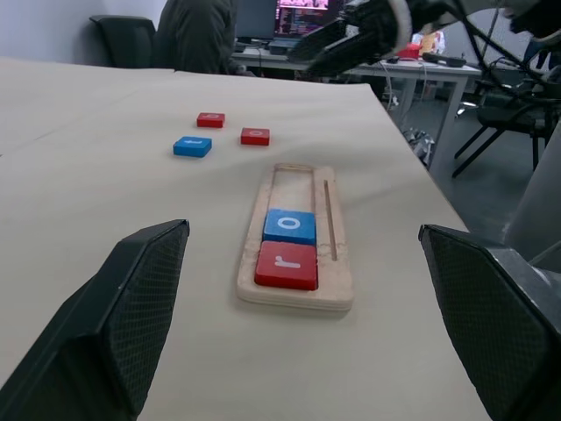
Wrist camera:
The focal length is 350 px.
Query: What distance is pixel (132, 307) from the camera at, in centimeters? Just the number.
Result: 6.5
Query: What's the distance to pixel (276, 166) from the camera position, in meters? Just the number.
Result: 0.290
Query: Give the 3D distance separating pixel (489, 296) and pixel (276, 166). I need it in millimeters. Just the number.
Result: 232
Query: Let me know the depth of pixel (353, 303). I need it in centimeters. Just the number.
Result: 16.8
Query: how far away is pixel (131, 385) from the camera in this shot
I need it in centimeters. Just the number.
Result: 6.4
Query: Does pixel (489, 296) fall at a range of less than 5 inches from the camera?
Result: Yes
